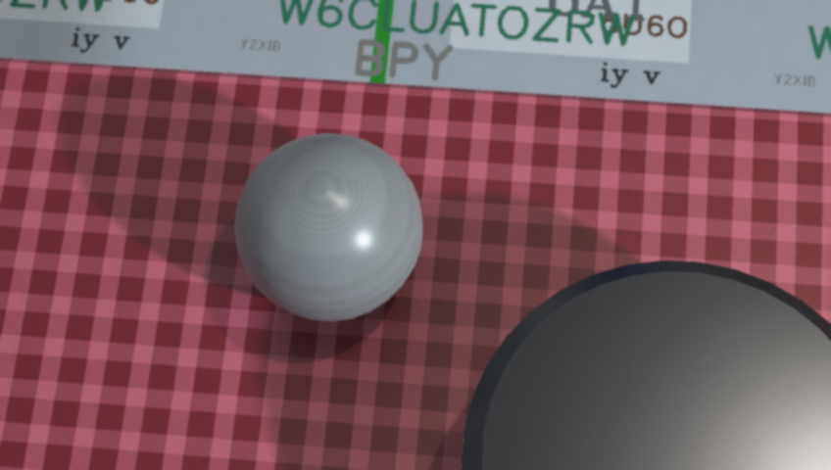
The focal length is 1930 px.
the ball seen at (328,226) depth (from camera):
39.0 centimetres
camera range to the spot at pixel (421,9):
141.1 centimetres
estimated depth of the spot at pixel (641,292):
38.6 centimetres
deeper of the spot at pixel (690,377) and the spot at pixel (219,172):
the spot at pixel (219,172)
